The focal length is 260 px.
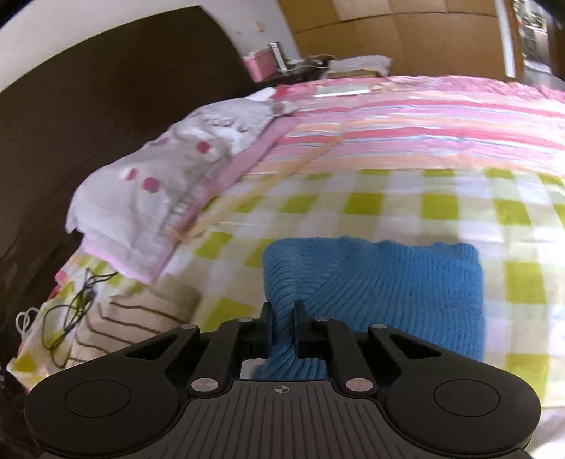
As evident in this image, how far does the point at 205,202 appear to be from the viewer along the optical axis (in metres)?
0.531

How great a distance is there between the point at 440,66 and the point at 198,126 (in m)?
1.858

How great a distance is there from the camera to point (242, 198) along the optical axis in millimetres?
515

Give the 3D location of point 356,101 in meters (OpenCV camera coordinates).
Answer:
(0.240, -0.468, 0.748)

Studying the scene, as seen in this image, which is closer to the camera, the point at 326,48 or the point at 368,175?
the point at 368,175

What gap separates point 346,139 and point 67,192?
31.11 inches

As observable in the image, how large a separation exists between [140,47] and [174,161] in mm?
684

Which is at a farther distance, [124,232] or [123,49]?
[123,49]

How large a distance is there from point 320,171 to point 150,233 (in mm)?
346

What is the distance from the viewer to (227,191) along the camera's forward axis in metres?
0.561

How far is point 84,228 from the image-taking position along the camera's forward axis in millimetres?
440

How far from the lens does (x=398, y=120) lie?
55.9cm

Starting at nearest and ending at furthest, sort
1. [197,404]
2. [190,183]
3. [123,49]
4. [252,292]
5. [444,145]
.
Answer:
[197,404] → [252,292] → [444,145] → [190,183] → [123,49]

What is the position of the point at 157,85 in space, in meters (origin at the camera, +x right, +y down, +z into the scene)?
(-0.476, -0.601, 0.782)

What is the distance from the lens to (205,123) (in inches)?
25.31

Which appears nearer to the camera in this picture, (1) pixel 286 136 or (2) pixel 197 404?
(2) pixel 197 404

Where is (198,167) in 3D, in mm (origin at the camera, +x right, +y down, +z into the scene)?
(-182, -167, 535)

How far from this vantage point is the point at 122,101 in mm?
680

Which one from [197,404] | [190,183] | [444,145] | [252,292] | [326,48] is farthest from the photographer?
[326,48]

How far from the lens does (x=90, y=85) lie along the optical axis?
1.874ft

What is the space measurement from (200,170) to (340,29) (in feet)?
6.090

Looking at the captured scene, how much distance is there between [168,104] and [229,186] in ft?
1.880

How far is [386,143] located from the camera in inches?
19.62
